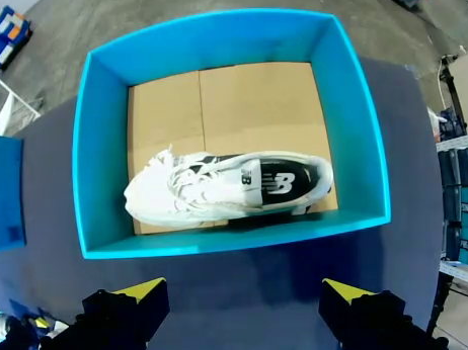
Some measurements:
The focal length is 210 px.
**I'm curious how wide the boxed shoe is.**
3.0 inches

